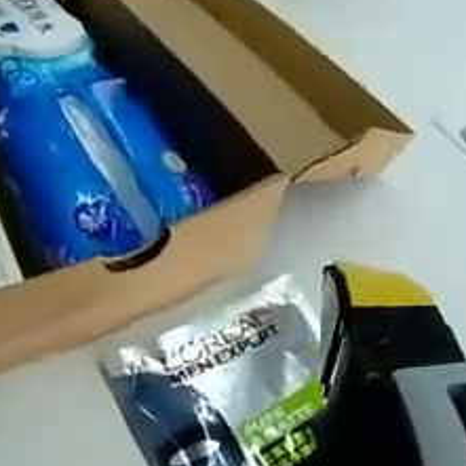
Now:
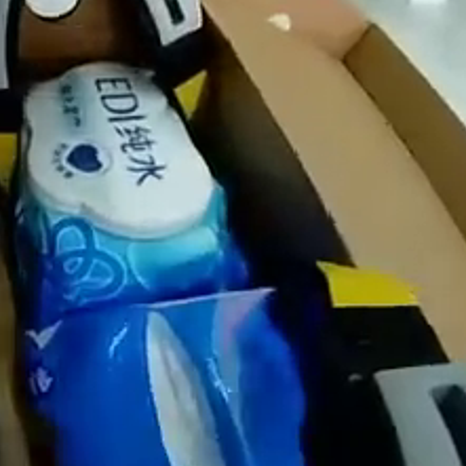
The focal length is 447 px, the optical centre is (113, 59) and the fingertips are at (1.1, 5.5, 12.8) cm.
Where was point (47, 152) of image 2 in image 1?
out of view
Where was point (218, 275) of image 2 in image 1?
[94, 74]
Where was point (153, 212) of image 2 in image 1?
[52, 43]
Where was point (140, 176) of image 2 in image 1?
[42, 29]
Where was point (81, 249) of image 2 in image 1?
[15, 69]
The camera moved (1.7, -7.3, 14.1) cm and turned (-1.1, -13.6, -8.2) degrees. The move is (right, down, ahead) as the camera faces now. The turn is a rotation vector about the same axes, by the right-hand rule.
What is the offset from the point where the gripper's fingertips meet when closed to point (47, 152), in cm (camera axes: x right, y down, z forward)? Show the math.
In image 1: out of view, so can't triangulate
Depth by eye ~ 17.8 cm
Right of the camera = (x - centre x) * depth / focal length = (47 - 113) * 17.8 / 447 = -2.6 cm
Down from the camera = (y - centre y) * depth / focal length = (152 - 59) * 17.8 / 447 = 3.7 cm
Offset = (right, down, depth) - fingertips = (-2.6, 3.7, 17.8) - (1.1, 5.5, 12.8) = (-3.7, -1.8, 5.0) cm
Between the fingers? no
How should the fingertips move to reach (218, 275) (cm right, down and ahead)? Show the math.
In image 1: (94, 74)
Lens distortion: too large to triangulate
Depth by eye ~ 15.0 cm
Right of the camera ~ 3.9 cm
Down from the camera ~ 8.1 cm
Offset = (right, down, depth) - fingertips = (3.9, 8.1, 15.0) - (1.1, 5.5, 12.8) = (2.8, 2.6, 2.2) cm
Between the fingers? no
